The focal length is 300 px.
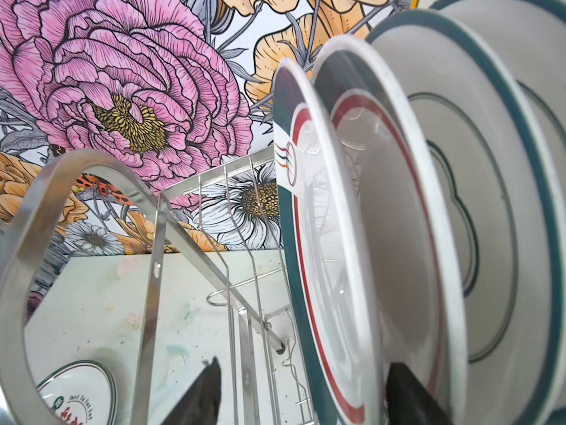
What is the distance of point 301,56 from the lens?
33.8 centimetres

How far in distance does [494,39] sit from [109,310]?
0.744m

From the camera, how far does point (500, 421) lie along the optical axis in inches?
3.59

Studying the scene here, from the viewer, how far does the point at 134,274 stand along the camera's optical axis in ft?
2.287

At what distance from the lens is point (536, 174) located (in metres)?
0.068

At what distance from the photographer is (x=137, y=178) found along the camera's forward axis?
0.797 ft

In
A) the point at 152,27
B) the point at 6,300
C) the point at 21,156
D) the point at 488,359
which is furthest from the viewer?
the point at 21,156

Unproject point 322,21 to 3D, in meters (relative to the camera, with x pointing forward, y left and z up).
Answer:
(0.310, -0.042, 0.185)

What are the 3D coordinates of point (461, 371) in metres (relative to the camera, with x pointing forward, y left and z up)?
(0.069, -0.042, -0.035)

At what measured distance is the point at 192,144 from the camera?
18.13 inches

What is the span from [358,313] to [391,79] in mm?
61

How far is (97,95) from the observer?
1.393ft

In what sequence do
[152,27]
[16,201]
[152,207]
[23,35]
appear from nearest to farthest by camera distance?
[152,207] → [152,27] → [23,35] → [16,201]

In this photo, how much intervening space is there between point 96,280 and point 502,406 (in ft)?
2.641

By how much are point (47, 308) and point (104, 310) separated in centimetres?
16.4

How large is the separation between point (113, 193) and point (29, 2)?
0.298m

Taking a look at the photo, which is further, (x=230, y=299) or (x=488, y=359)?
(x=230, y=299)

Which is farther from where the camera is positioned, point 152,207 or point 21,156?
point 21,156

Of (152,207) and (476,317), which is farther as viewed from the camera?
(152,207)

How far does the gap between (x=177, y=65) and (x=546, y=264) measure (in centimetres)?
40.1

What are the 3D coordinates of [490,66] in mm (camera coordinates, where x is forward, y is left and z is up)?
(76, -55, 36)

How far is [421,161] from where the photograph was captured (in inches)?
2.84

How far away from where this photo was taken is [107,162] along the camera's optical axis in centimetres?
21.3
